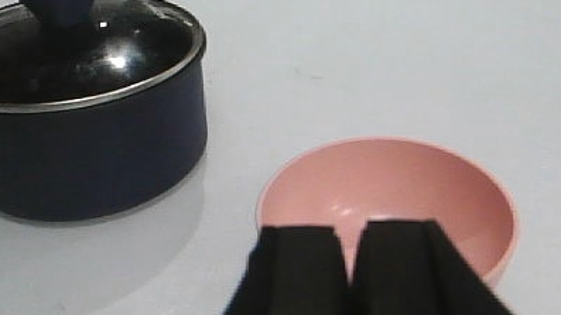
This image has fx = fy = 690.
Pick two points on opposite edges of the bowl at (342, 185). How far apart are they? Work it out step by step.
Actual size ~ 13.2 cm
Opposite edges: (261, 195), (516, 218)
Size in pixels = sqrt((516 - 261)**2 + (218 - 195)**2) = 256 px
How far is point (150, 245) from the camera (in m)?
0.42
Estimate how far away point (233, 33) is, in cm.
68.9
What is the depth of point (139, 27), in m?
0.46
